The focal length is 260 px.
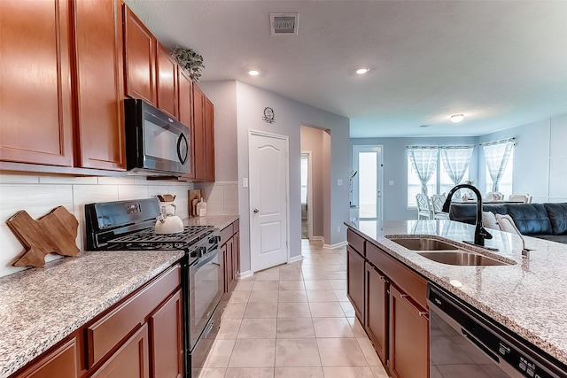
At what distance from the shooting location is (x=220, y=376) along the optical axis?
1695mm

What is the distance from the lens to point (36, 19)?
3.10 feet

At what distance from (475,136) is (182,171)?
8590mm

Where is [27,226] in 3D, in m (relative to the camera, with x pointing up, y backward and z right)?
(-0.17, -1.16, -1.14)

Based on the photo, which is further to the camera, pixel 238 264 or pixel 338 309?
pixel 238 264

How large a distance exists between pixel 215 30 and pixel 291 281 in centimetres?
287

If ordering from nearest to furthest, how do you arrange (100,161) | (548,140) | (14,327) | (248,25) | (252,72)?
(14,327) → (100,161) → (248,25) → (252,72) → (548,140)

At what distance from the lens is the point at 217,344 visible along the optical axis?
2027mm

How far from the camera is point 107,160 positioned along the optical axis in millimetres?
1305

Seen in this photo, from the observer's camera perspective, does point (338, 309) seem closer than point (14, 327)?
No

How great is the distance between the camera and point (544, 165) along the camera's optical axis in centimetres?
553

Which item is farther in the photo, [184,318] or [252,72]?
[252,72]

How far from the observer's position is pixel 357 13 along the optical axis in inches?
79.9

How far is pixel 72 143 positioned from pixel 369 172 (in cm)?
742

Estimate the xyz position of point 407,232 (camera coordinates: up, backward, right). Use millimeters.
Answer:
(-342, -2051, 981)

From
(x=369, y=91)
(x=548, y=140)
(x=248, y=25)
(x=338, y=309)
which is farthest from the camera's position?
(x=548, y=140)

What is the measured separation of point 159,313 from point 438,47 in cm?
321

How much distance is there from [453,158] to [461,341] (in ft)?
26.4

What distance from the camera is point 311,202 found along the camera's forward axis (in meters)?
5.76

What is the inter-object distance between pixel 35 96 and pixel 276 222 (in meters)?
3.15

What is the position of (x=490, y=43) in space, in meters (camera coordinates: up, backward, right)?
(1.40, -2.51, 2.00)

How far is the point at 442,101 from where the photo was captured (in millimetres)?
4344

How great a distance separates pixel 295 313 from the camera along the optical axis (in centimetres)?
250
